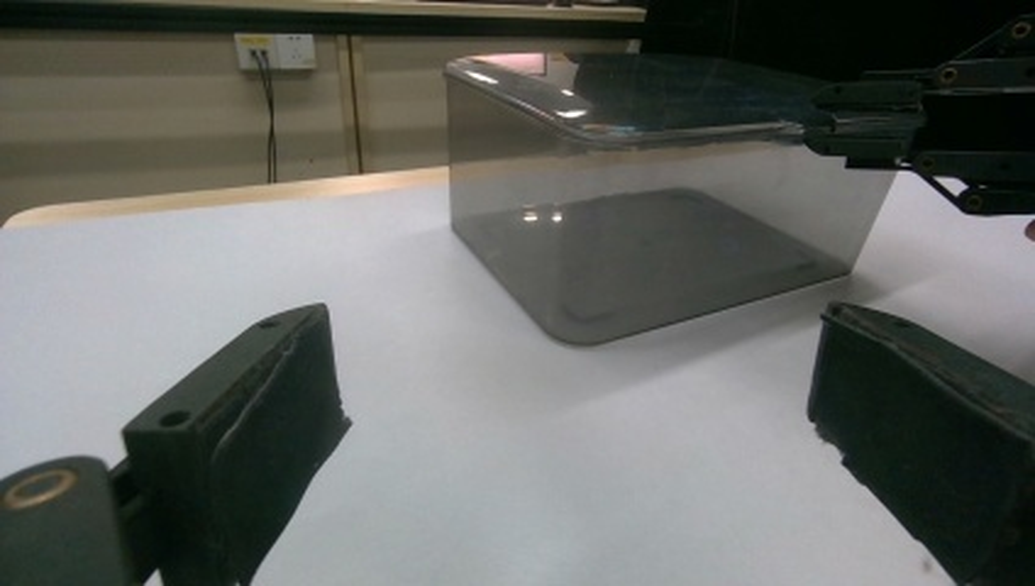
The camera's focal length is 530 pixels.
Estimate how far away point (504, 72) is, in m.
0.285
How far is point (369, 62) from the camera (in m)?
1.388
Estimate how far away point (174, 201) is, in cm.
42.4
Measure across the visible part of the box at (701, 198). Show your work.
Actual size ≈ 25.4 cm
Endpoints: (450, 198), (882, 198)
Size in the image = 882 - 450 = 432 px
